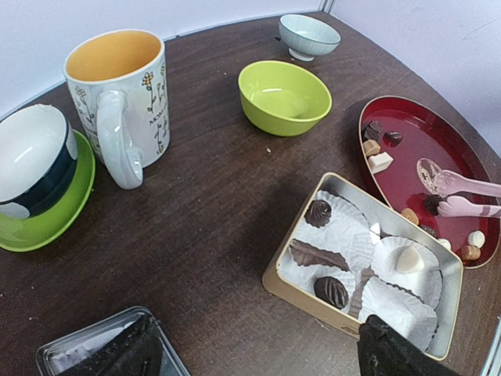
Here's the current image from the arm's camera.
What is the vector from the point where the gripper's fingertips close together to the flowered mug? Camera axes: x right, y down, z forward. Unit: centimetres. (-9.8, -12.4, 6.4)
